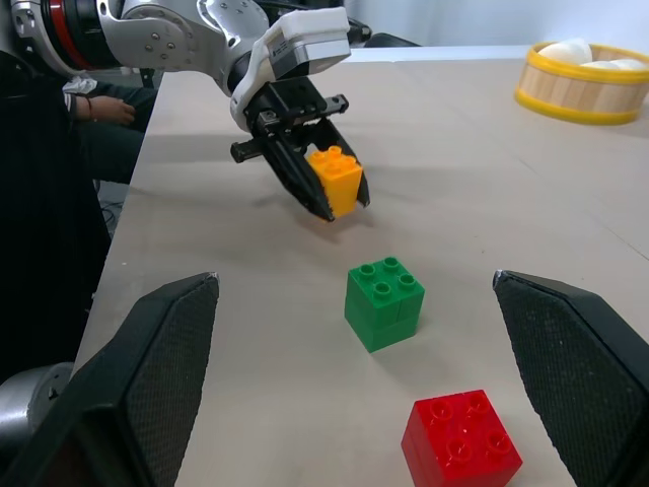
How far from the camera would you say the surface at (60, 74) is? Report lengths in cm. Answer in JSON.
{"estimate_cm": 31}
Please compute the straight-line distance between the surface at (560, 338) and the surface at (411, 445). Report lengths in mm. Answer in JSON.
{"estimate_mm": 118}
